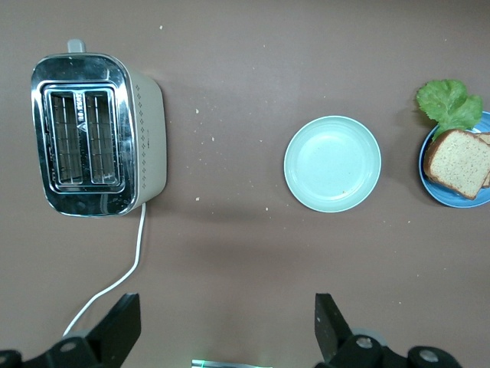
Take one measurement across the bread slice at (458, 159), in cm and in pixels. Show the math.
Real size ≈ 11.2 cm
Opposite edges: (445, 186), (472, 133)
Size in the image = √((472 - 445)² + (186 - 133)²) = 59 px
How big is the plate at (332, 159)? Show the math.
Real size ≈ 19.9 cm
Opposite edges: (284, 164), (380, 164)
Size in the image = 380 - 284 = 96 px
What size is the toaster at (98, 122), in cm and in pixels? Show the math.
Real size ≈ 24.3 cm
Opposite edges: (94, 53), (105, 215)
Size in the image = √((105 - 94)² + (215 - 53)²) = 162 px
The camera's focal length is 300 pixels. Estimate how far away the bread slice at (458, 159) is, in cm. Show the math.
Depth = focal length · real size / size in the image = 300 · 11.2 / 59 = 56.9 cm
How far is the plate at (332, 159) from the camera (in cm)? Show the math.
Depth = focal length · real size / size in the image = 300 · 19.9 / 96 = 62.2 cm
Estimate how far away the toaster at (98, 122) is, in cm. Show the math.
Depth = focal length · real size / size in the image = 300 · 24.3 / 162 = 45.0 cm
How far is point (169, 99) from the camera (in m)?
0.614
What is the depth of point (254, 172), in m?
0.636
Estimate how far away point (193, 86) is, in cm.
61.0
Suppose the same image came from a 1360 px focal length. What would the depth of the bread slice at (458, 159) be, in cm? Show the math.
Depth = focal length · real size / size in the image = 1360 · 11.2 / 59 = 258.2 cm
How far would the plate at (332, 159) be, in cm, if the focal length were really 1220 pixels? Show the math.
Depth = focal length · real size / size in the image = 1220 · 19.9 / 96 = 252.9 cm
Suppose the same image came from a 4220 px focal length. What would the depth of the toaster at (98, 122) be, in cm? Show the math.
Depth = focal length · real size / size in the image = 4220 · 24.3 / 162 = 633.0 cm
